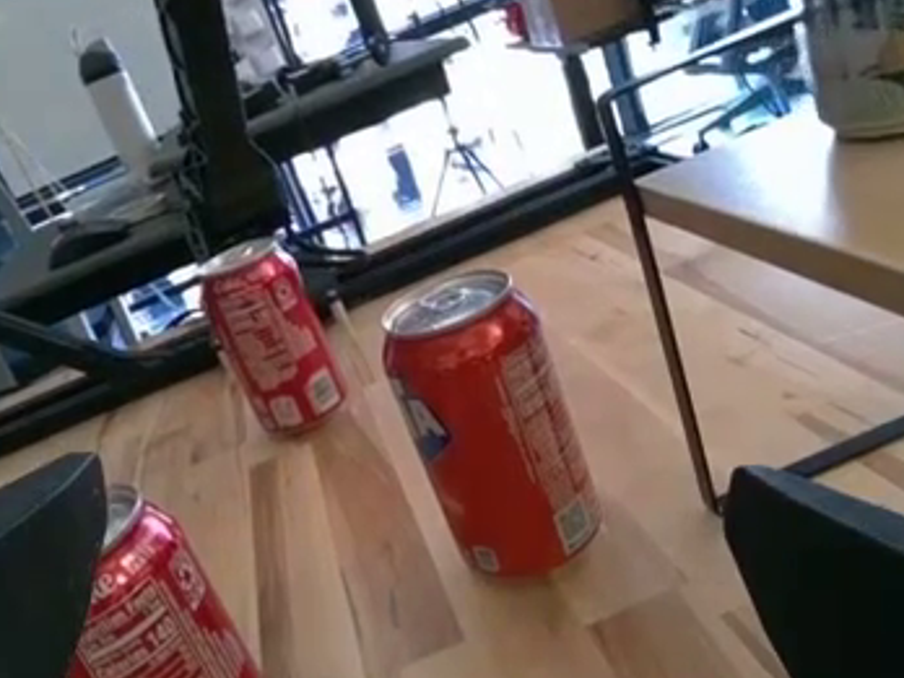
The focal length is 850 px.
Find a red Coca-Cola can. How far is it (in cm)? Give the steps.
Position in the image: (268, 328)
Edges: (234, 247), (308, 427)
Size in the image = √((308 − 234)² + (427 − 247)²) = 195 px
True size ≈ 12.8 cm
Distance from the camera = focal length × true size ÷ size in the image = 850 × 12.8 ÷ 195 = 55.8 cm
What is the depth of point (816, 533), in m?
0.09
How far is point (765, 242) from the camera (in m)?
0.23
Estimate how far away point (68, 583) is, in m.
0.09
